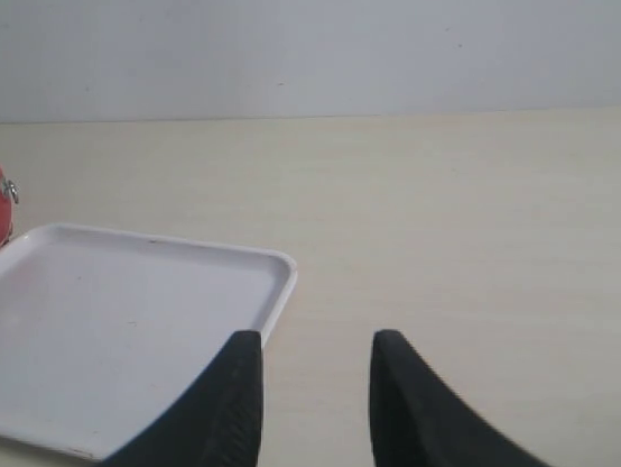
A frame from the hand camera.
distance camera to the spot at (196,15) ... 0.63 m.
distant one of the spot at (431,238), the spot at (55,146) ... The spot at (55,146).
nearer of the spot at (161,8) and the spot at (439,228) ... The spot at (439,228).
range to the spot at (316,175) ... 0.56 m.
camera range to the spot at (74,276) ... 0.45 m.
